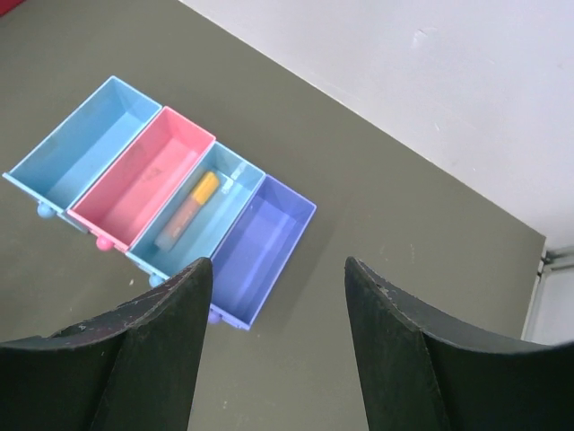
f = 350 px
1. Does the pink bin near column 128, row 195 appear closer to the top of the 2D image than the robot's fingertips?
yes
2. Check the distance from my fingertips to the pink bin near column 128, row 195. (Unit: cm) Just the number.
36.7
